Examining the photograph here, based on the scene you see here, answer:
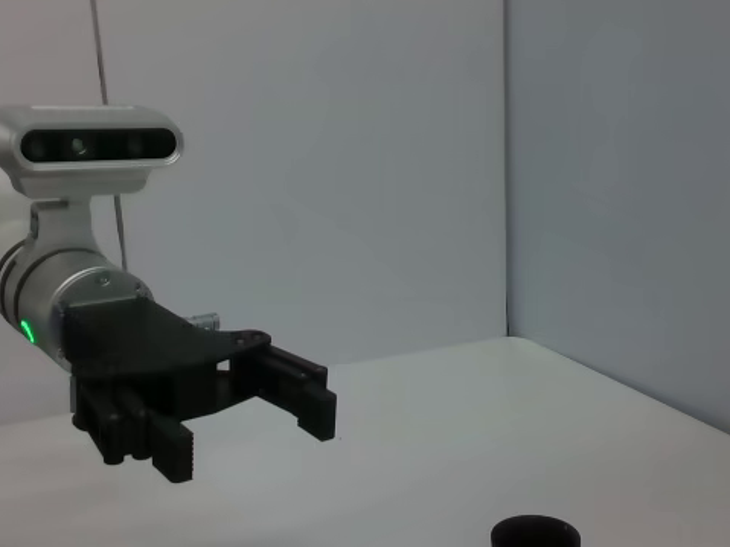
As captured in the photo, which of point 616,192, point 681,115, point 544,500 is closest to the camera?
point 544,500

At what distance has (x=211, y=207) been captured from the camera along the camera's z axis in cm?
85.3

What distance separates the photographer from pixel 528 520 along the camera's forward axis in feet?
1.79

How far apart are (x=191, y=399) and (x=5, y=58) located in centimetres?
45.7

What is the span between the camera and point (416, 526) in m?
0.60

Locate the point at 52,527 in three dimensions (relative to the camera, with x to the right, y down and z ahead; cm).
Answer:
(-21.0, 17.1, 62.8)

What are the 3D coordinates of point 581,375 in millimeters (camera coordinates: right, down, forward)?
(204, 96, 877)

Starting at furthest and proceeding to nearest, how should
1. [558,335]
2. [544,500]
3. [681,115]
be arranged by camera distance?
[558,335] → [681,115] → [544,500]

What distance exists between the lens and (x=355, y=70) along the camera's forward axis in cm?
87.5

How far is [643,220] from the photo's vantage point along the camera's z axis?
31.06 inches

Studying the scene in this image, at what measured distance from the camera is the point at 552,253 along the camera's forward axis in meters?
0.92

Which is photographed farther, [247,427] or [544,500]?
[247,427]

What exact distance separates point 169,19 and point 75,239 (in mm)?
358

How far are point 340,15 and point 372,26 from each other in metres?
0.03

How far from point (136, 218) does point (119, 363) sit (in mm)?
428

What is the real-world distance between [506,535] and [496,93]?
52.3cm

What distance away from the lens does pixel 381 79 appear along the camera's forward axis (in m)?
0.89

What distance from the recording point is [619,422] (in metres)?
0.76

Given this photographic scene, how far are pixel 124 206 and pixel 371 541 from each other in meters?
0.39

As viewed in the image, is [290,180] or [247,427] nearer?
[247,427]

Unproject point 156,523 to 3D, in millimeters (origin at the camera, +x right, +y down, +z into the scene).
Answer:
(-140, 168, 626)

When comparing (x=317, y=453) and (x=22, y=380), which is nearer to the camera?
(x=317, y=453)

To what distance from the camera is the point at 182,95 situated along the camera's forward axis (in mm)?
818
